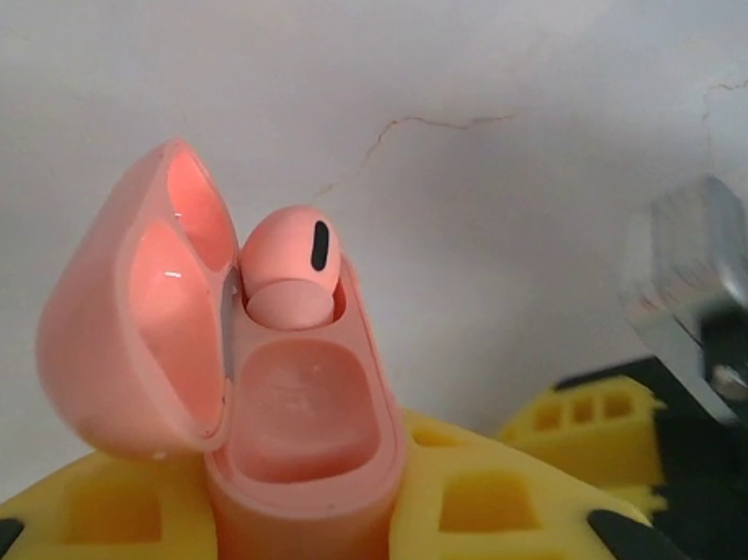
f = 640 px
Question: If a torch held at the camera lights two identical objects, which ends up lit more weakly, the lid or the pink earbud at pixel <291, 253>?
Answer: The pink earbud.

Question: If I tell a helper to swap the pink earbud at pixel <291, 253> with the lid, in which direction would they carry the pink earbud at pixel <291, 253> across the image, right or left?
Answer: Left.

Question: If x-coordinates increased from the right edge toward the left edge, would the lid have a lower x-coordinate than the pink earbud at pixel <291, 253>?
Answer: No.

